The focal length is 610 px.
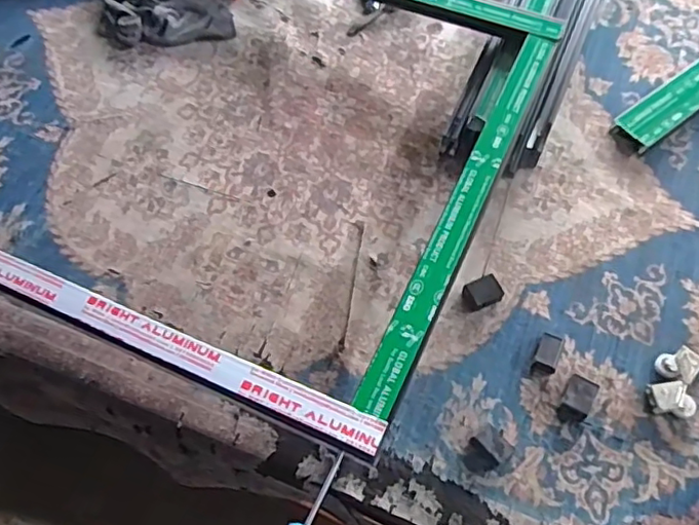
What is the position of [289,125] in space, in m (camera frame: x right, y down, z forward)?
(-0.089, -0.205, 0.926)

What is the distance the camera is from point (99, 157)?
35.36 inches

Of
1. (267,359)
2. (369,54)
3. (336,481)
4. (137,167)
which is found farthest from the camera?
(369,54)

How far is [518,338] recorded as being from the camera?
0.750 metres

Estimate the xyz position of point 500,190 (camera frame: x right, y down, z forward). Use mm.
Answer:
(217, -101, 860)

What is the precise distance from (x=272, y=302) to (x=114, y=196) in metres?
0.285

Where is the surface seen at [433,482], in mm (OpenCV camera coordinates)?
(94, 245, 664)

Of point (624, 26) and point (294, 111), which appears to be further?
point (624, 26)

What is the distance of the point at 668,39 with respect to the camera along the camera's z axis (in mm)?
1031

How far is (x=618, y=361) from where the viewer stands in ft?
2.420

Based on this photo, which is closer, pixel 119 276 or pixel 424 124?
pixel 119 276

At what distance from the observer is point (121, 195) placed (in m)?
0.863

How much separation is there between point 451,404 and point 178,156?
0.528 meters

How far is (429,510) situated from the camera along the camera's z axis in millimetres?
650

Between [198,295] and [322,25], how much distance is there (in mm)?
546

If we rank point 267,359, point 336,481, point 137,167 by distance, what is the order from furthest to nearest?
point 137,167
point 267,359
point 336,481

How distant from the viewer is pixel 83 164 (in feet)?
2.916

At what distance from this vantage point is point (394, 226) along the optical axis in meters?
0.834

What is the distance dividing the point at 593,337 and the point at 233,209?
50.9 cm

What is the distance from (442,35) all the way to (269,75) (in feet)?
1.004

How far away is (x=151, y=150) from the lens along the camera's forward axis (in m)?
0.907

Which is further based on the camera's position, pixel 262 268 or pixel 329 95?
pixel 329 95

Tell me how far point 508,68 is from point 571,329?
1.290 feet
